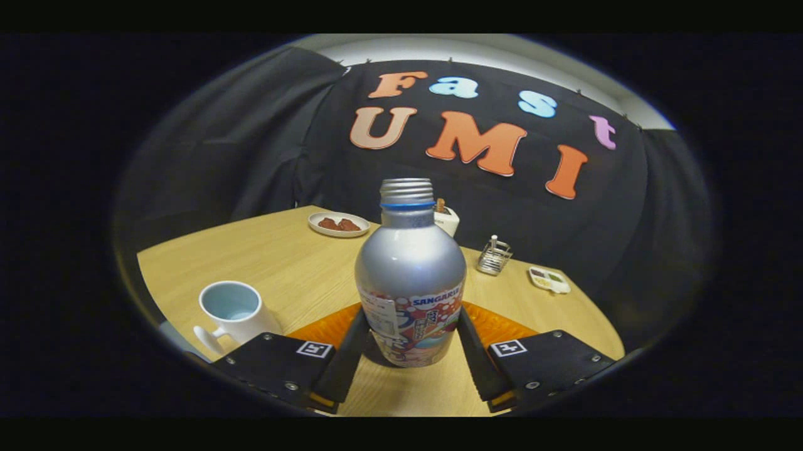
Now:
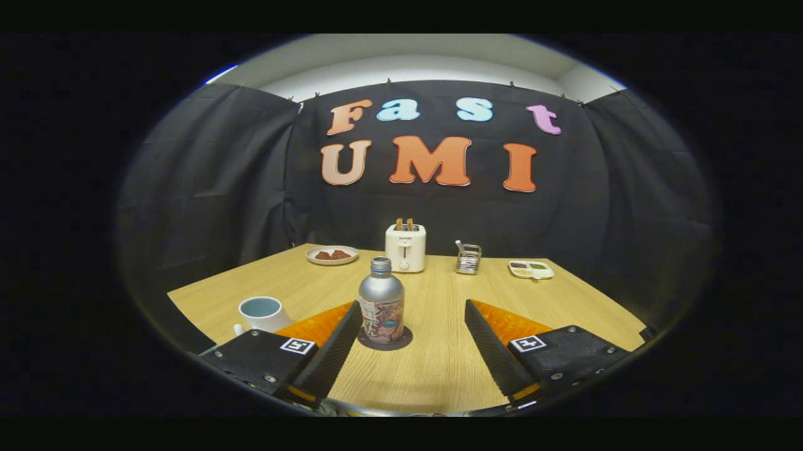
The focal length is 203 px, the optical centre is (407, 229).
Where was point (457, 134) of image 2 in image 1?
[513, 123]
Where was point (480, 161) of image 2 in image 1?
[530, 155]
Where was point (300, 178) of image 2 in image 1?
[324, 136]
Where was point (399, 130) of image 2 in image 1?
[451, 105]
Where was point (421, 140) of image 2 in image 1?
[473, 120]
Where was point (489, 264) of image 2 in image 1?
[509, 266]
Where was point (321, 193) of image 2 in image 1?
[343, 154]
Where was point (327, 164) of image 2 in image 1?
[359, 125]
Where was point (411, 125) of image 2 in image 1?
[466, 103]
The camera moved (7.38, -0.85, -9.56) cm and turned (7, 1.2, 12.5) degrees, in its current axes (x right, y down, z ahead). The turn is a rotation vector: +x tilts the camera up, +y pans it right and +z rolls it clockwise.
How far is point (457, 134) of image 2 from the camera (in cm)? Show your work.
Same point in image 1: (513, 123)
Lens distortion: too large to triangulate
Depth ~ 85.7 cm
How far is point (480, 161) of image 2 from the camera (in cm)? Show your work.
Same point in image 1: (530, 155)
Lens distortion: too large to triangulate
Depth ~ 85.3 cm
